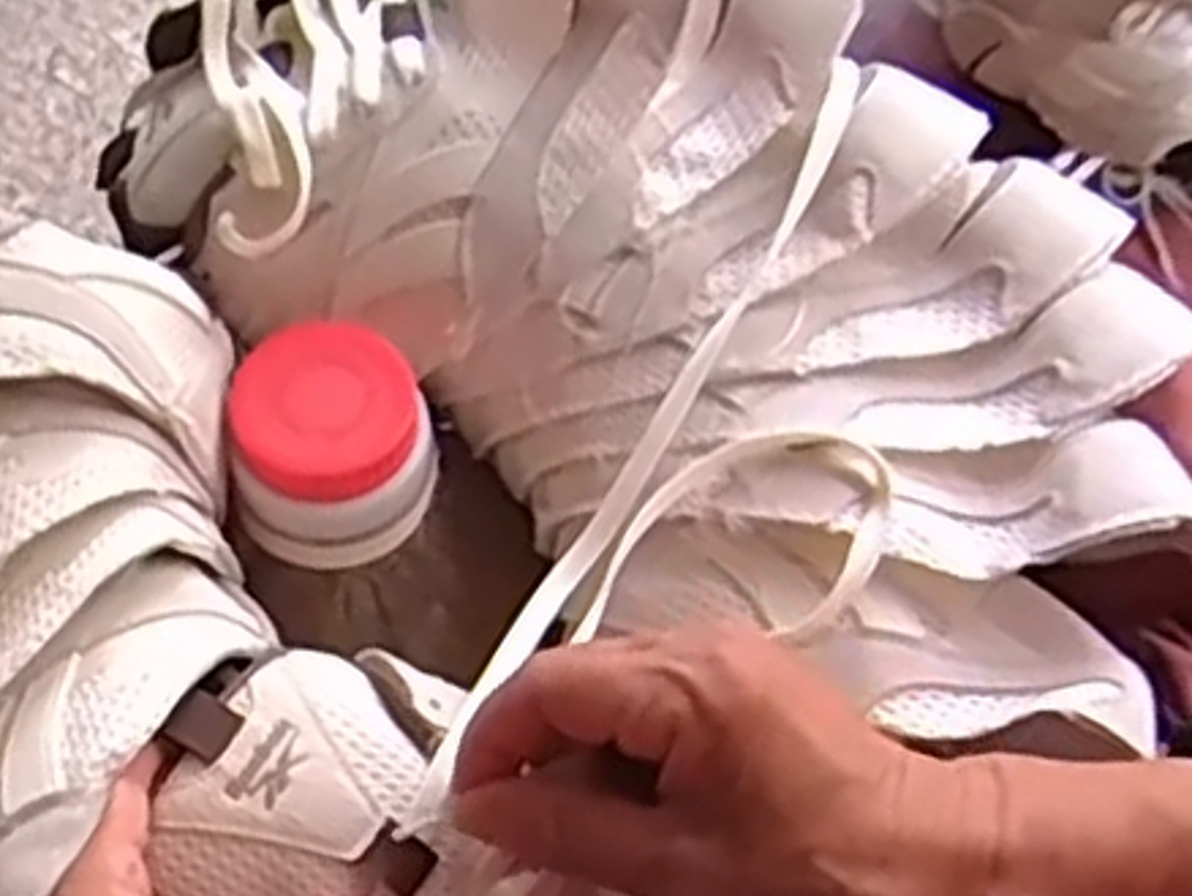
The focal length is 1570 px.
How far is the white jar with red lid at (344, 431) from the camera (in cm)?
48.5
